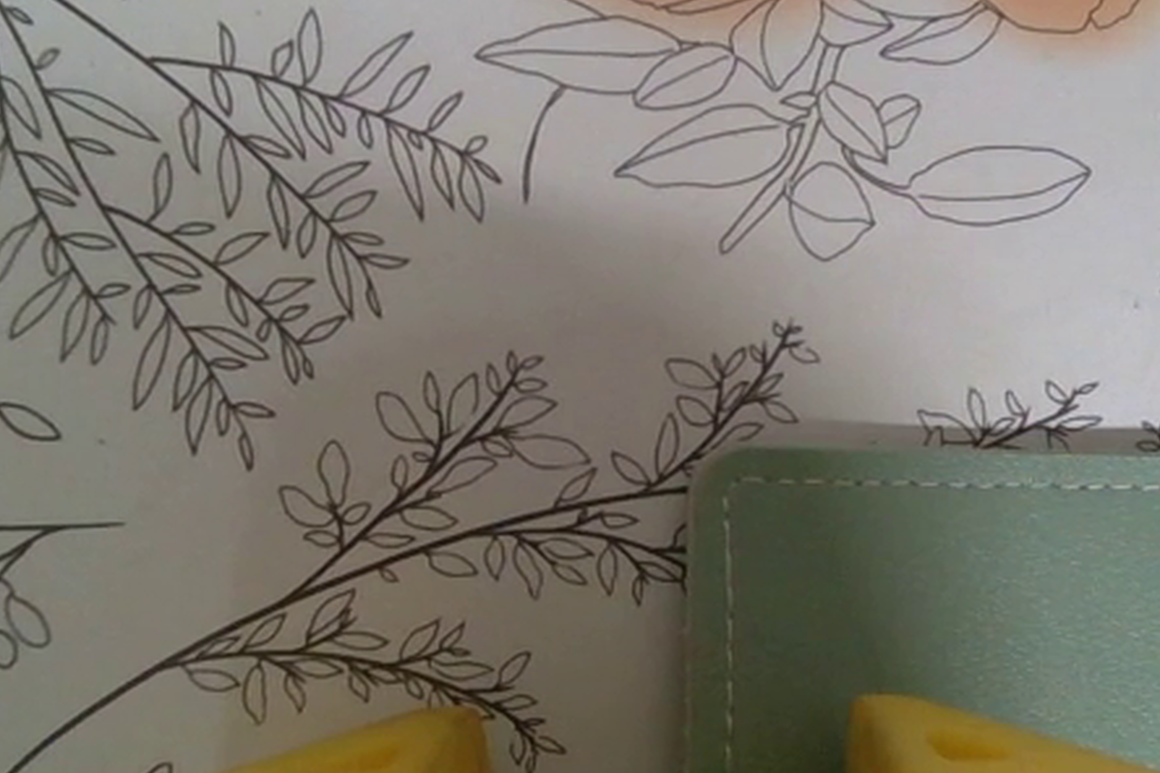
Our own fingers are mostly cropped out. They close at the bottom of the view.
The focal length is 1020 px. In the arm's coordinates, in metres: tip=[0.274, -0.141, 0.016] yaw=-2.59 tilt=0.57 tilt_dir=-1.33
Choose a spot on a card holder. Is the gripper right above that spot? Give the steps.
Card holder: at (981, 607)
Where the gripper would land: (663, 735)
Offset right in the image ≈ 0.032 m
Offset up in the image ≈ 0.011 m
Image right, in the arm's axes = (cos(yaw), sin(yaw)) = (cos(-2.59), sin(-2.59)) = (-0.852, -0.524)
Image up, in the arm's axes = (-sin(yaw), cos(yaw)) = (0.524, -0.852)
Move = offset right * image right + offset up * image up = 0.032 * (-0.852, -0.524) + 0.011 * (0.524, -0.852) = (-0.021, -0.026) m
Target = tip + move = (0.274, -0.141) + (-0.021, -0.026) = (0.253, -0.167) m
Distance to move = sqrt((-0.021)^2 + (-0.026)^2) = 0.033 m
Lined up (within 0.02 m)? 0.033 >= 0.02, so no
